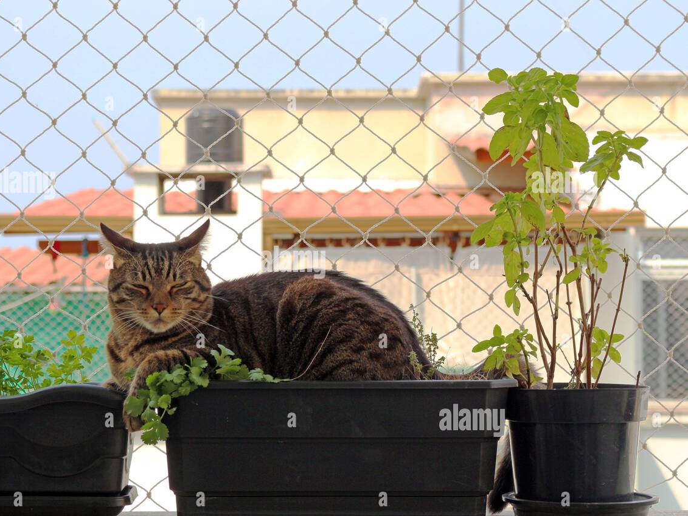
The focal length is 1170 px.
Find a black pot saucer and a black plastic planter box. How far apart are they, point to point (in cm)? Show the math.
Black pot saucer: pixel (582, 512), depth ~ 162.5 cm
Black plastic planter box: pixel (332, 453), depth ~ 162.6 cm
Difference across the image ~ 35.6 cm
Depth difference = 162.6 - 162.5 = 0.1 cm
Straight-line distance = sqrt(difference across the image**2 + depth difference**2) = sqrt(35.6**2 + 0.1**2) = 35.6 cm
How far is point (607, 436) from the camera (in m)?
1.63
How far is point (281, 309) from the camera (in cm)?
186.1
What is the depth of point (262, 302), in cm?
190.3
